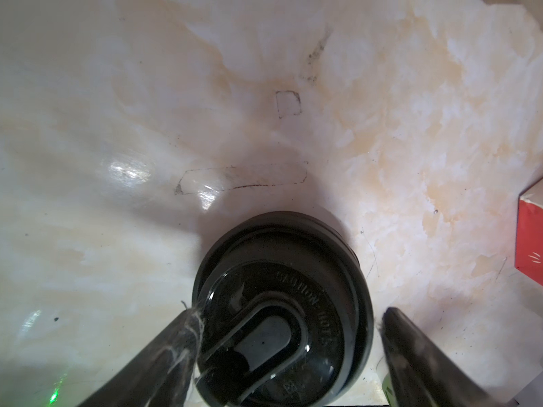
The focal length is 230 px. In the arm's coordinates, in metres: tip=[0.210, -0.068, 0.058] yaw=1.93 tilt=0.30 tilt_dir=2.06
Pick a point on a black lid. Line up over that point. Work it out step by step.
Black lid: pixel (281, 294)
Going straight down, the gripper lands at: (286, 325)
Offset right in the picture ~ -0.001 m
Offset up in the picture ~ 0.011 m
Picture right, in the arm's axes = (cos(yaw), sin(yaw)) = (cos(1.93), sin(1.93)) = (-0.352, 0.936)
Picture up, in the arm's axes = (-sin(yaw), cos(yaw)) = (-0.936, -0.352)
Move = offset right * picture right + offset up * picture up = -0.001 * (-0.352, 0.936) + 0.011 * (-0.936, -0.352) = (-0.010, -0.005) m
Target = tip + move = (0.210, -0.068) + (-0.010, -0.005) = (0.200, -0.073) m
Distance to move = sqrt((-0.010)**2 + (-0.005)**2) = 0.011 m
Lined up to begin with (within 0.02 m)? 0.011 < 0.02, so yes
